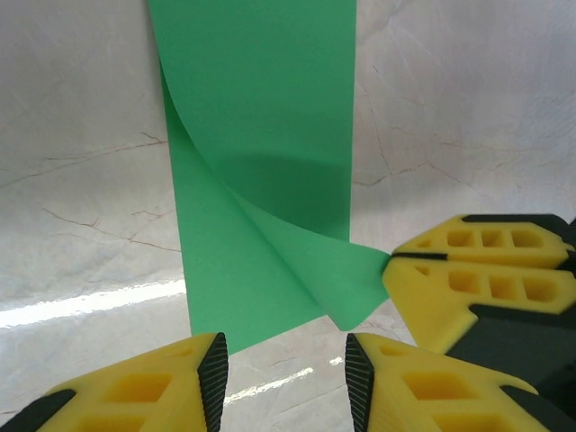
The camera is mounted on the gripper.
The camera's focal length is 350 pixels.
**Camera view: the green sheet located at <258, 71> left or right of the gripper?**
left

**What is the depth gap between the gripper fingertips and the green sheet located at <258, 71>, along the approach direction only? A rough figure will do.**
9 cm

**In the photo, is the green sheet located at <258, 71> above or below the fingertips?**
above

